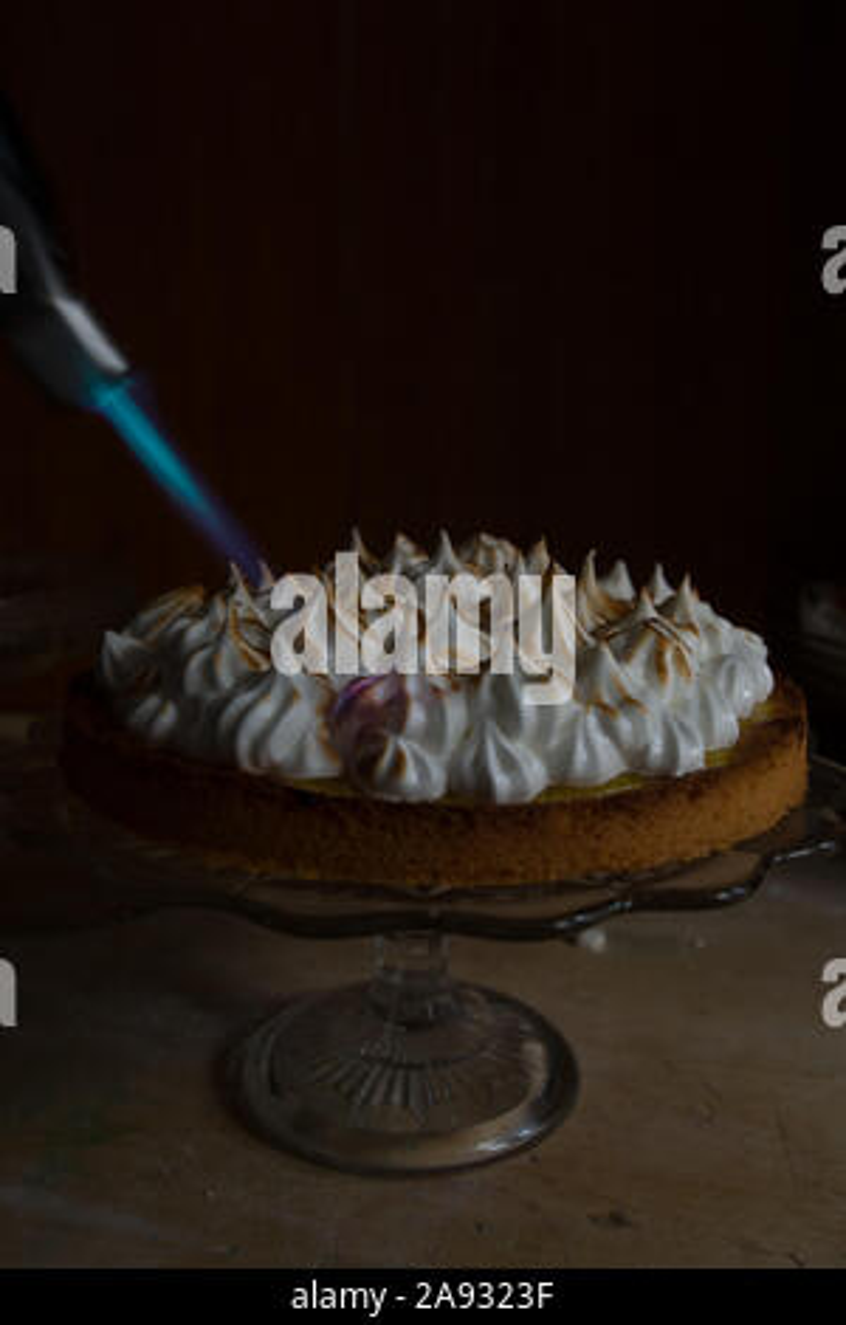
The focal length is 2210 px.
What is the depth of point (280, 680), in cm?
73.4
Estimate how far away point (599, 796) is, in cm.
71.8
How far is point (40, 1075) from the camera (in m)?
0.798
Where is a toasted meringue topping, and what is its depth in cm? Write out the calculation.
Pixel: (449, 714)
Endpoints: (105, 686), (771, 686)
Size in the image = 771 − 105 = 666 px
Physical size ≈ 22.1 cm
Depth = focal length × physical size ÷ size in the image = 2210 × 22.1 ÷ 666 = 73.3 cm
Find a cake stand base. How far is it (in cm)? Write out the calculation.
Pixel: (404, 1069)
Endpoints: (229, 1072), (573, 1067)
Size in the image = √((573 − 229)² + (1072 − 1067)²) = 344 px
Physical size ≈ 12.7 cm
Depth = focal length × physical size ÷ size in the image = 2210 × 12.7 ÷ 344 = 81.6 cm
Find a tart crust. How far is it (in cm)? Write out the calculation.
Pixel: (438, 827)
Endpoints: (71, 787), (793, 804)
Size in the image = √((793 − 71)² + (804 − 787)²) = 722 px
Physical size ≈ 23.3 cm
Depth = focal length × physical size ÷ size in the image = 2210 × 23.3 ÷ 722 = 71.3 cm
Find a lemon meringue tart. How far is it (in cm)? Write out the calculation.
Pixel: (438, 734)
Endpoints: (66, 734), (805, 734)
Size in the image = 805 − 66 = 739 px
Physical size ≈ 24.2 cm
Depth = focal length × physical size ÷ size in the image = 2210 × 24.2 ÷ 739 = 72.4 cm
